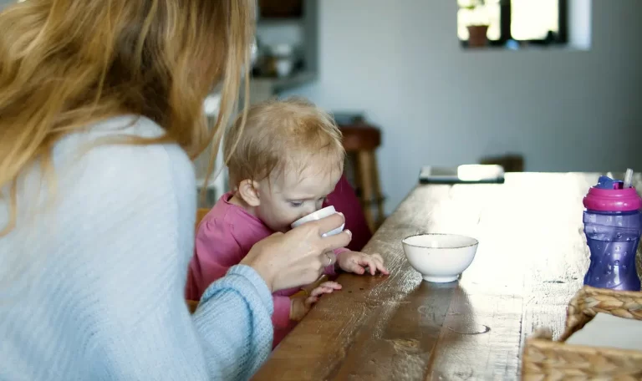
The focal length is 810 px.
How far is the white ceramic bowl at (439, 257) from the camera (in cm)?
129.4
